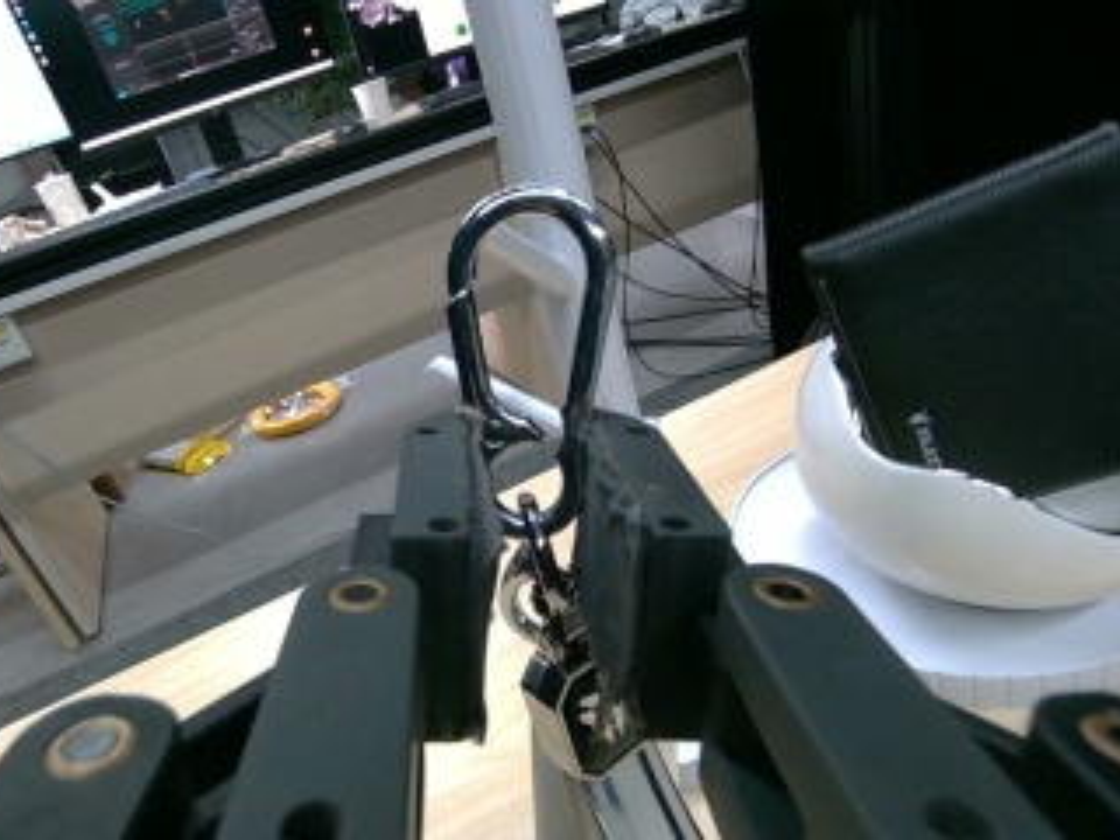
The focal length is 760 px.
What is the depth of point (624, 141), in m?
1.73
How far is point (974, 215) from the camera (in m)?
0.25
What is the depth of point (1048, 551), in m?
0.24
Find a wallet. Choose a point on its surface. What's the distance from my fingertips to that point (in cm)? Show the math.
Where the fingertips would meet: pixel (529, 471), depth ≈ 11.4 cm
Wallet: pixel (1002, 306), depth ≈ 25.5 cm
Ahead = object depth − fingertip depth = 25.5 − 11.4 = 14.1 cm
Right of the fingertips ≈ 17.3 cm
Down from the fingertips ≈ -4.6 cm
Total distance = √(ahead² + right² + down²) = √(14.1² + 17.3² + (-4.6)²) = 22.8 cm
